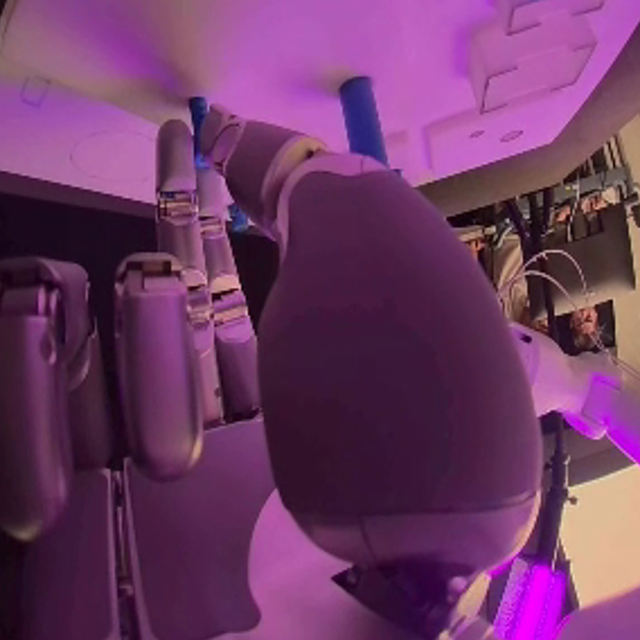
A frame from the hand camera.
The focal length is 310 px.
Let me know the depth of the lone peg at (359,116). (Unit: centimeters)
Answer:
11.9 centimeters
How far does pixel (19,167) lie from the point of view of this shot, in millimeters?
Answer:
116 millimeters
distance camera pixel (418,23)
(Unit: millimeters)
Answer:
104 millimeters
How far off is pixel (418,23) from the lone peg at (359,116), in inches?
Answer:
1.8 inches
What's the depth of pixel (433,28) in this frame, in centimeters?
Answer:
10.7 centimeters
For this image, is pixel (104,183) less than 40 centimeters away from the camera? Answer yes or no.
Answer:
yes
